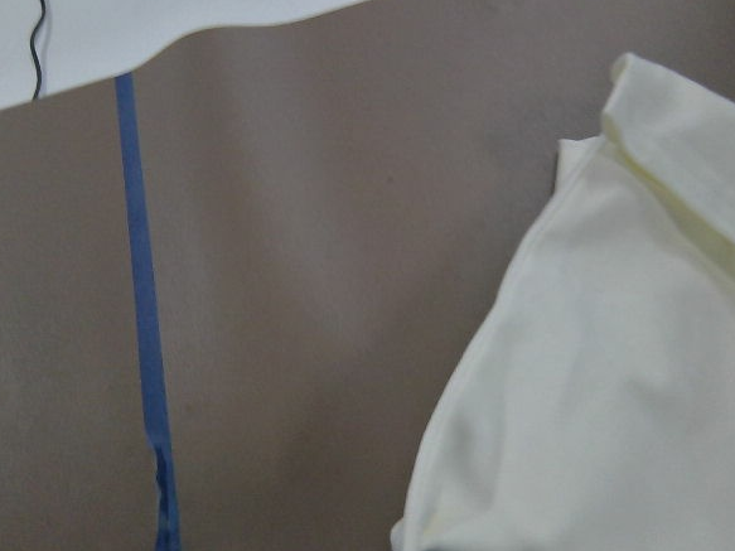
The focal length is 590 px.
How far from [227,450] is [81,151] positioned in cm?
17.4

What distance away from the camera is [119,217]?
0.912ft

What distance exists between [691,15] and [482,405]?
9.48 inches

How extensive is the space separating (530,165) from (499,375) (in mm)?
109

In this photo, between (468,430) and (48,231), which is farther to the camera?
(48,231)

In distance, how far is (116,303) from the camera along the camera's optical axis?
259 millimetres

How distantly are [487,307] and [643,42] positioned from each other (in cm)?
16.7

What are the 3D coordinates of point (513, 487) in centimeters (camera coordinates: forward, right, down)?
(19.2, 4.8, 6.9)

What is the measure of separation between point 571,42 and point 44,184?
27.5 centimetres

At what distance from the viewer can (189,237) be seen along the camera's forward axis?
10.63 inches

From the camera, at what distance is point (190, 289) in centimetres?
25.9

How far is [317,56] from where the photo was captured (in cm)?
31.1

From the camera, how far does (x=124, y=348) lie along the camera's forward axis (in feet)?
0.819

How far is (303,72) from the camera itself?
307 mm

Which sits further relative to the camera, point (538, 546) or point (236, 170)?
point (236, 170)

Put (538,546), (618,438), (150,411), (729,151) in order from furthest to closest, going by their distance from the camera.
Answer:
1. (729,151)
2. (150,411)
3. (618,438)
4. (538,546)

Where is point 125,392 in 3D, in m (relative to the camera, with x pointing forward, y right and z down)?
(0.241, -0.100, 0.048)

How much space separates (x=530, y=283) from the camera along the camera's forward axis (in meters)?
0.236

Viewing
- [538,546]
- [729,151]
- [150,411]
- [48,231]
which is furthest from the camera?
[48,231]

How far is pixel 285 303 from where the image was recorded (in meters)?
0.252

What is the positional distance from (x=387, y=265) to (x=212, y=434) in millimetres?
100

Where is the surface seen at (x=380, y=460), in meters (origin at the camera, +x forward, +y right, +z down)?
(0.221, 0.005, 0.070)

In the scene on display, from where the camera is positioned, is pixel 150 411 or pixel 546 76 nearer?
pixel 150 411
